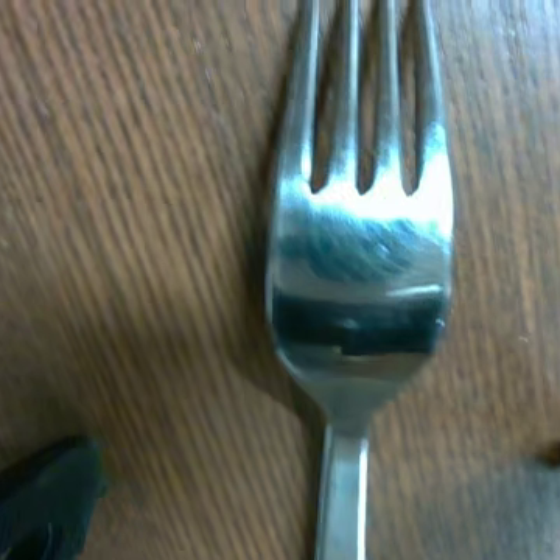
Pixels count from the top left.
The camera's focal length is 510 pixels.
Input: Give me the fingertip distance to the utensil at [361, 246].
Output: 0.043 metres.
